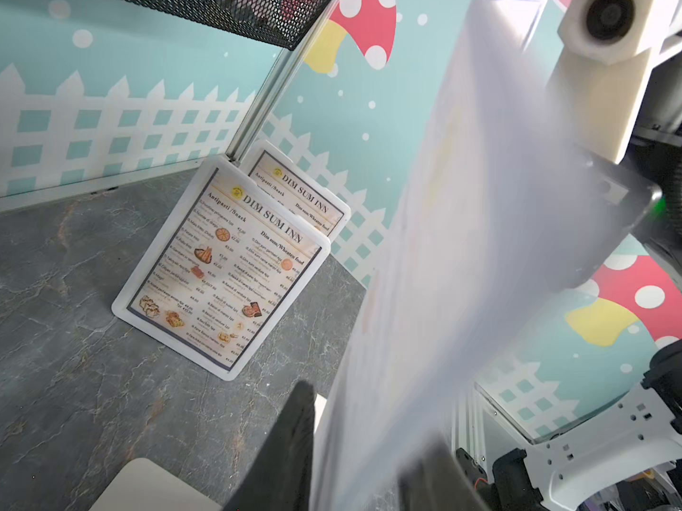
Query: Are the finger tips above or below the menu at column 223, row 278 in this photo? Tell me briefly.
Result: In the photo, the finger tips are below the menu at column 223, row 278.
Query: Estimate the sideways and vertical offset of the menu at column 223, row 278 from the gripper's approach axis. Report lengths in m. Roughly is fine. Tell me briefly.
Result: It's 0.15 m to the left and 0.14 m down.
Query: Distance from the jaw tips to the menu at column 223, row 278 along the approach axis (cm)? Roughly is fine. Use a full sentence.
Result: Moving straight along its axis, the tool tip reaches the level of the menu at column 223, row 278 after 24 cm.
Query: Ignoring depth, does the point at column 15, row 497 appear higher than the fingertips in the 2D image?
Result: No.
